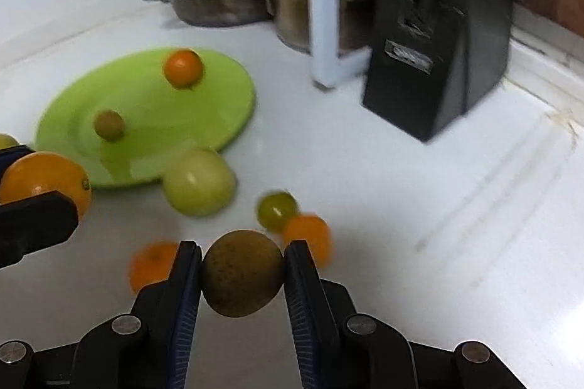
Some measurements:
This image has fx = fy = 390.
Which of the dull yellow fruit at (241, 266) and the black knife block at (433, 68) is the camera farther from?
black knife block
Let me know whether the dull yellow fruit at (241, 266) exceeds 5 cm in width.
nope
So how far away from us is the green plate at (168, 122) in this picture, in cm? Digits only.
35.8
